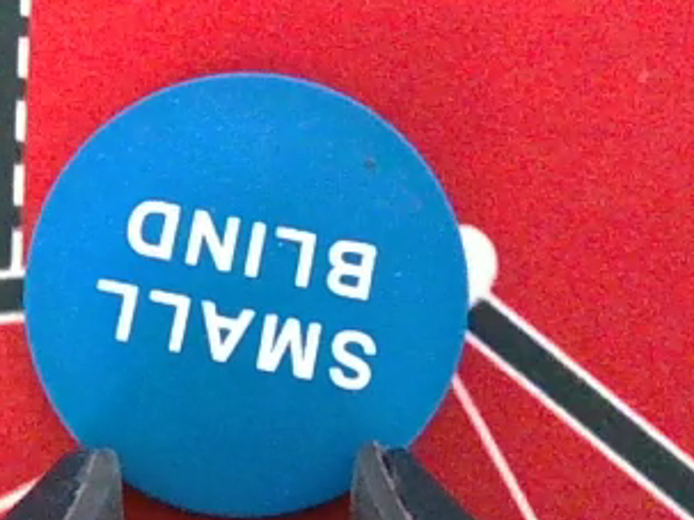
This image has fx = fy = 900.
So how far away from us is pixel [159, 502] in this picture? Answer in a sentence.
It's roughly 9.8 centimeters from the lens.
What's the distance to pixel [424, 163] from the camera position? Tell me briefly.
About 10.2 centimeters.
What's the distance to pixel [56, 493] from the camera position? Answer in a sentence.
Pixel [56, 493] sits about 7.8 centimeters away.
Based on this photo, what's the distance between pixel [159, 502] and pixel [424, 163]? Tell me briefly.
About 4.8 centimeters.
Distance of pixel [649, 335] from the lens? Tell me briefly.
Roughly 10.9 centimeters from the viewpoint.
depth from camera for pixel [438, 269]
Tell me briefly.
About 10.2 centimeters from the camera.
Distance, pixel [330, 459] to pixel [56, 493]? Tell me briefly.
Around 3.0 centimeters, point to point.
